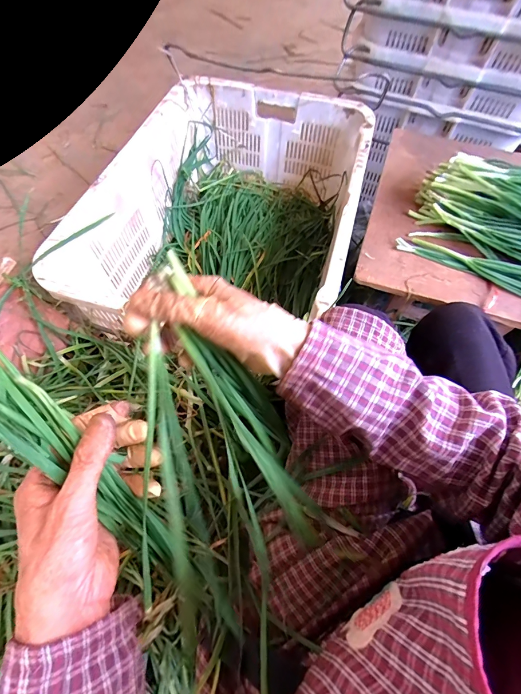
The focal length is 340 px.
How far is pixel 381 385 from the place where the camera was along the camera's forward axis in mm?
255

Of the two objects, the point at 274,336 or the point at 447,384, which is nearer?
the point at 274,336

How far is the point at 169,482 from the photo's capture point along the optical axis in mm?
254

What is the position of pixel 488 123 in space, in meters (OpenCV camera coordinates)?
(0.484, -0.475, 0.718)

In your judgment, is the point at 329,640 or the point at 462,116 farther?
the point at 462,116

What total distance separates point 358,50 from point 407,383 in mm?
832

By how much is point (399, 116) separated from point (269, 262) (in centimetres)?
47.5

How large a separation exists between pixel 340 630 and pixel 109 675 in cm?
19.5

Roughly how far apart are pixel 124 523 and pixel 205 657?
0.710 ft

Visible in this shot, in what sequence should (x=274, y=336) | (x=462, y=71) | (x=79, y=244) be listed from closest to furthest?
(x=274, y=336)
(x=79, y=244)
(x=462, y=71)

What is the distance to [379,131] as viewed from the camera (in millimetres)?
875

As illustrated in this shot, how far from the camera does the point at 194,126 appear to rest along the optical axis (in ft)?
2.774

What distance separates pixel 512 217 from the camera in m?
0.489

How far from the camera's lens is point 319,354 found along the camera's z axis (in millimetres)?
250

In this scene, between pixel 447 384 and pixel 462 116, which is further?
pixel 462 116

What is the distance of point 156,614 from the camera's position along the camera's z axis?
37.2 cm

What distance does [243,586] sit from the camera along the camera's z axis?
369 mm

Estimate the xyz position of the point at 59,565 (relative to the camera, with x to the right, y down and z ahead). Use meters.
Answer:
(-0.113, 0.123, 0.191)

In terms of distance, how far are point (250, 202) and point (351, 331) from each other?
0.602 m

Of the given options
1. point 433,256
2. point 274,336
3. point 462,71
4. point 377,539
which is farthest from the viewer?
point 462,71

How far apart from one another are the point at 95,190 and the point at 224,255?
289 mm

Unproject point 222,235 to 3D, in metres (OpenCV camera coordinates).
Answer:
(-0.090, -0.269, 0.812)

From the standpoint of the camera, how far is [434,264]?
0.517m
